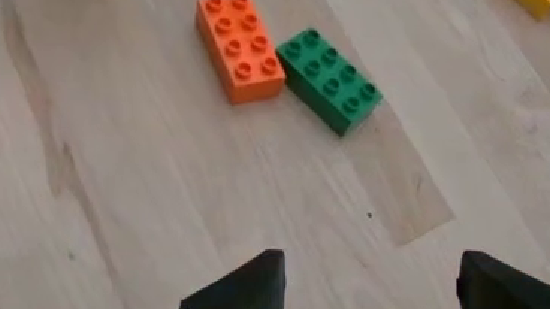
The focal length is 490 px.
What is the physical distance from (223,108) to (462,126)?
0.525ft

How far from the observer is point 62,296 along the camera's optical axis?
223 millimetres

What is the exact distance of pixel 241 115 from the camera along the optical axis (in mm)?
287

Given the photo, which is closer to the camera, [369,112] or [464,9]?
[369,112]

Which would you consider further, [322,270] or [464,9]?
[464,9]

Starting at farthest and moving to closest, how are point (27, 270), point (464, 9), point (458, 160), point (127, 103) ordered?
point (464, 9), point (458, 160), point (127, 103), point (27, 270)

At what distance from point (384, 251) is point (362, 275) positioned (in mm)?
20

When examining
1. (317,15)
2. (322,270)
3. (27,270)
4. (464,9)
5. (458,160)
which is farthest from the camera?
(464,9)

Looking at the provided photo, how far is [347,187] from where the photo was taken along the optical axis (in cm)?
27.9

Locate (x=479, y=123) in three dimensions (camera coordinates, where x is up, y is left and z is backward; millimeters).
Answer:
(22, -142, -323)

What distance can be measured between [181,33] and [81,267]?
0.149 meters

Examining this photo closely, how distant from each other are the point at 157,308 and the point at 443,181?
0.596ft

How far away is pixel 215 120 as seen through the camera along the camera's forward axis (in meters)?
0.282

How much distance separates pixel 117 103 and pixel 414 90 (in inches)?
7.37

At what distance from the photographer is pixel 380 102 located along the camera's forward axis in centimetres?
31.3

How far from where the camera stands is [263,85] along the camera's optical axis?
28.3 cm

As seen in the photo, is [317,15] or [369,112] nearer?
[369,112]

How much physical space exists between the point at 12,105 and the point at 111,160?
0.056 meters

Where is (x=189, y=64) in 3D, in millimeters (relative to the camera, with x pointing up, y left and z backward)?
(52, 49, -296)

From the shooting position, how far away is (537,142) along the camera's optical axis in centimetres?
32.7

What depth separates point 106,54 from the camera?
28.8 cm

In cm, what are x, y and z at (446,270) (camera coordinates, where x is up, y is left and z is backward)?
(-6.7, -9.9, -26.6)

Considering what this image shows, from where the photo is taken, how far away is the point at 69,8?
0.297 metres
